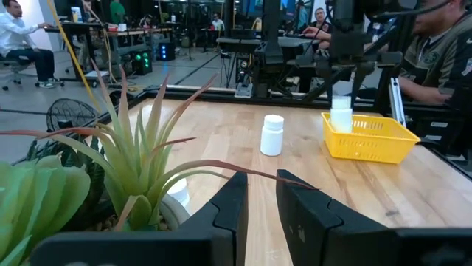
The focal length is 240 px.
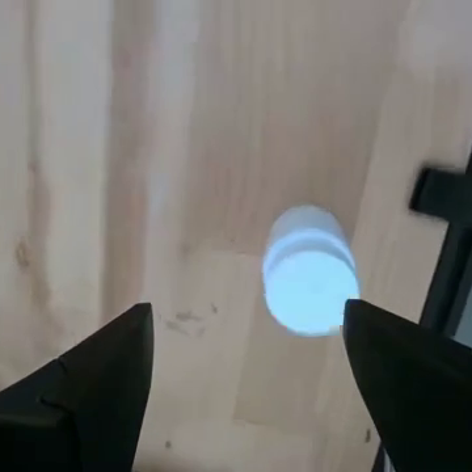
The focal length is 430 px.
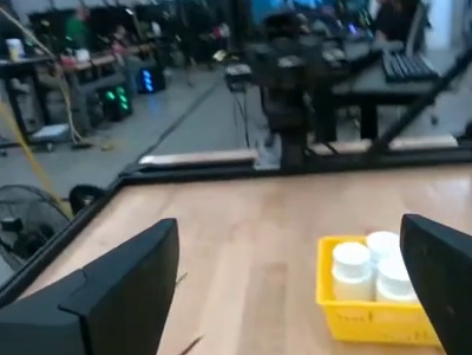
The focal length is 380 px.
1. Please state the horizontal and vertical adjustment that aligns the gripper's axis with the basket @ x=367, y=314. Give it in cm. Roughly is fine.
Right 9 cm; down 19 cm
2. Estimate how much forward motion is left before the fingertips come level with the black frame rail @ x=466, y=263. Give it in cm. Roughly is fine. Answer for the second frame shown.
Approx. 11 cm
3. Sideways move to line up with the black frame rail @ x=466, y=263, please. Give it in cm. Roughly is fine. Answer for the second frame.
Right 13 cm
